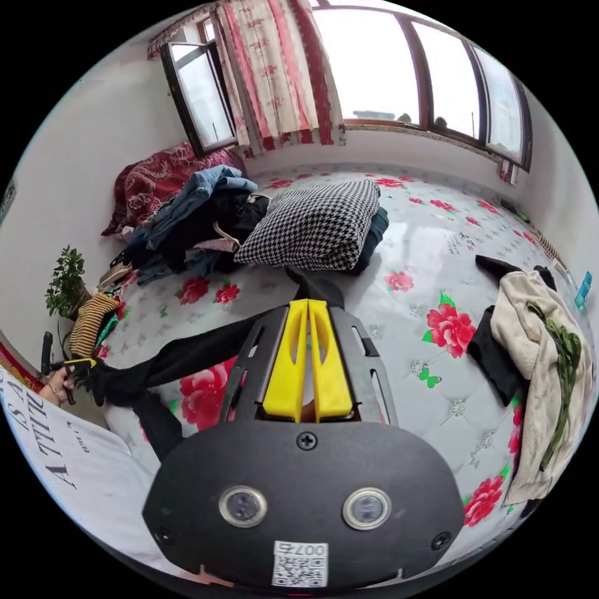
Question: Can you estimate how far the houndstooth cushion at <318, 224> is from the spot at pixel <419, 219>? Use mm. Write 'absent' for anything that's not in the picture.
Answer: ~549mm

